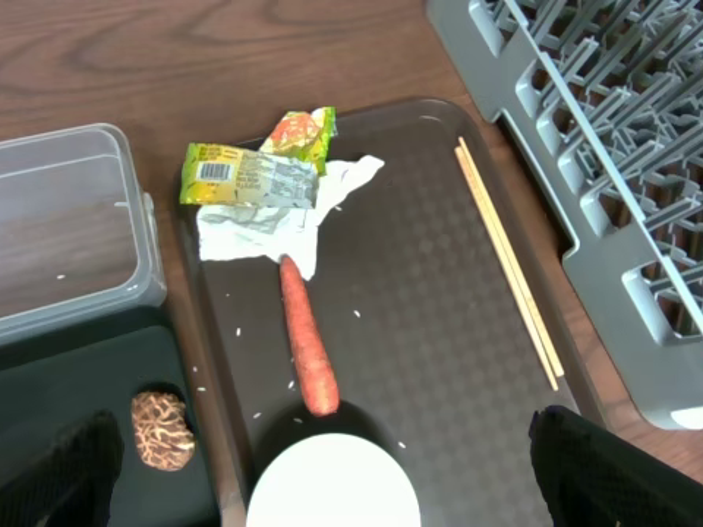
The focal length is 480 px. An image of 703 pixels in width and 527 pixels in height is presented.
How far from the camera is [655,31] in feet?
1.746

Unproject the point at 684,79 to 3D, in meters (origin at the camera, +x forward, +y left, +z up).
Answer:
(0.512, -0.349, 0.193)

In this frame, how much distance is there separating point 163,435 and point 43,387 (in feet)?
0.364

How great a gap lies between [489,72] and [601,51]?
0.479ft

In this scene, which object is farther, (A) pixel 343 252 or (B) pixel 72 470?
(A) pixel 343 252

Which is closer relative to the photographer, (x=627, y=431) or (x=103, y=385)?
(x=103, y=385)

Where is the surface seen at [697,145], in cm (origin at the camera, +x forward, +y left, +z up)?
(47.7, -33.8, 11.5)

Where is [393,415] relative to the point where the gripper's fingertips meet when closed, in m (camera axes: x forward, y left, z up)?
(0.296, -0.039, -0.090)

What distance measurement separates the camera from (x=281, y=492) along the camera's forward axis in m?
0.330

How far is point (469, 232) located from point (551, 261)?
0.270 ft

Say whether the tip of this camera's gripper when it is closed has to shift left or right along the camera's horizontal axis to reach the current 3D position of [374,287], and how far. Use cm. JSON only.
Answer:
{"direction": "right", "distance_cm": 2.5}

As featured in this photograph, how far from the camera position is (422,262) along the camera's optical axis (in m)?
0.433

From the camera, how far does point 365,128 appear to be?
46.6 centimetres

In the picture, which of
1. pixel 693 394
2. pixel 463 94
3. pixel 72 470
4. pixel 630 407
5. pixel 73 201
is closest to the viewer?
pixel 72 470

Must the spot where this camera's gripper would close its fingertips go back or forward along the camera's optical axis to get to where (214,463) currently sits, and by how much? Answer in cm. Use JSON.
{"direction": "forward", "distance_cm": 26.8}

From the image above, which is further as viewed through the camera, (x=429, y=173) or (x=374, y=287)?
(x=429, y=173)

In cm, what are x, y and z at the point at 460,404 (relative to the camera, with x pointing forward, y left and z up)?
(40.0, -9.0, -11.8)

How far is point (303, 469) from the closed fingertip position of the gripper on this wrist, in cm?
26.7

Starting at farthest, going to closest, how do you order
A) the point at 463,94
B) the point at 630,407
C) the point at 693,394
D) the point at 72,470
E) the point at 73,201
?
the point at 463,94, the point at 630,407, the point at 73,201, the point at 693,394, the point at 72,470

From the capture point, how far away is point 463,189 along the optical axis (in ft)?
1.507

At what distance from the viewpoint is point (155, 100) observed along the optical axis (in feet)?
1.494

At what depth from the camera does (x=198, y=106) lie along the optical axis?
45.8 cm

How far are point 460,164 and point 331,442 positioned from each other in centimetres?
28.4

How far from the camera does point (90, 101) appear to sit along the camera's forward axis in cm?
44.7

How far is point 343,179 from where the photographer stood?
429 mm

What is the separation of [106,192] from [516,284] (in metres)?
0.370

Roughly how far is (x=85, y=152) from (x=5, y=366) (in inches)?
7.21
